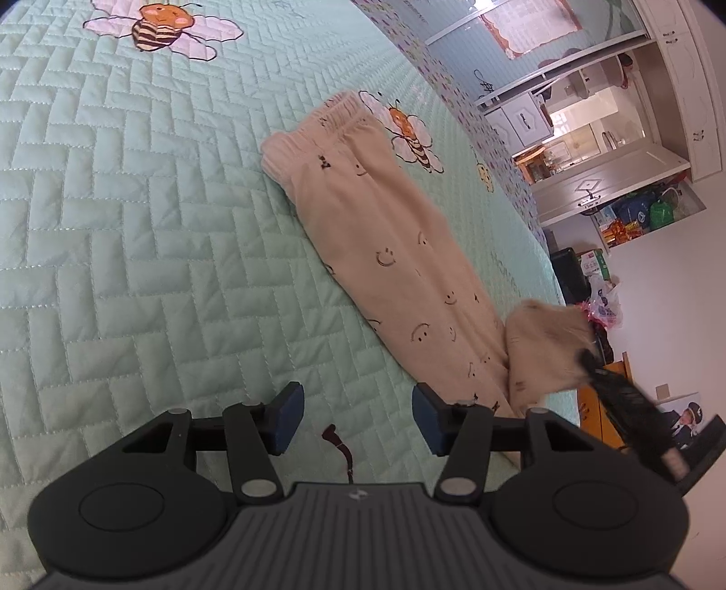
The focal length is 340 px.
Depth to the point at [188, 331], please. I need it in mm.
136
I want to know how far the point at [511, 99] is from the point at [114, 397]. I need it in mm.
2458
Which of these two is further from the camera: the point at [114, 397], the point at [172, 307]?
point at [172, 307]
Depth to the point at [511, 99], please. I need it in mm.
1770
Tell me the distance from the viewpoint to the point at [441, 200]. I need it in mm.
399
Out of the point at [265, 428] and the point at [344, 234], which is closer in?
point at [265, 428]
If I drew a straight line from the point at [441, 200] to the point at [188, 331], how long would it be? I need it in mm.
349
